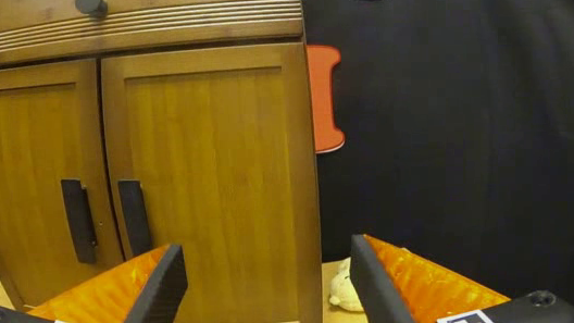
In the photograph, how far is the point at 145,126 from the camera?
1.380ft

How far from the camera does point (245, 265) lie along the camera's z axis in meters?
0.48

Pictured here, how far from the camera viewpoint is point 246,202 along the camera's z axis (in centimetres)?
45.8

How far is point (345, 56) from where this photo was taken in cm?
90.7

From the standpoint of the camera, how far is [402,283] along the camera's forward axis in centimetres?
11.7

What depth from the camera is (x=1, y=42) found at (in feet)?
1.18

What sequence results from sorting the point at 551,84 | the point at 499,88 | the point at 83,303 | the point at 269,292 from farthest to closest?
the point at 499,88
the point at 551,84
the point at 269,292
the point at 83,303

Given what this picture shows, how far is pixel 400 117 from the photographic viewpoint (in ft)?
3.15

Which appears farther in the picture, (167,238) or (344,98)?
(344,98)

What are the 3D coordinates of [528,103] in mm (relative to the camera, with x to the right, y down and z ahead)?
(695, -143, 811)

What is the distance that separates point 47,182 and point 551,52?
115.4 centimetres

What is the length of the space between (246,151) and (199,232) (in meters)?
0.14

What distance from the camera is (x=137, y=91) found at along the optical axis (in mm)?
411

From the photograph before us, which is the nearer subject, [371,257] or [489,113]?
[371,257]

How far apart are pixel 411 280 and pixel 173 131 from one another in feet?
1.23

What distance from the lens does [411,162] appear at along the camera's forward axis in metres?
0.99

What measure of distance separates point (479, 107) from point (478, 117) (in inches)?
1.50

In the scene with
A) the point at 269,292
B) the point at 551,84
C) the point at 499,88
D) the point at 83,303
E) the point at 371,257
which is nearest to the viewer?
the point at 83,303

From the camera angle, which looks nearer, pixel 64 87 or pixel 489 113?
pixel 64 87

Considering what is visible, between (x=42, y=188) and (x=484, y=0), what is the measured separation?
1257 millimetres

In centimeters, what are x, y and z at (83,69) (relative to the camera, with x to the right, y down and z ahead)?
(-27.5, -13.1, 39.5)

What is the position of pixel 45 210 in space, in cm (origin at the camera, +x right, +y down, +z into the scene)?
(-34.8, 10.1, 42.1)

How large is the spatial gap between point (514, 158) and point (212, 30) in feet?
3.03
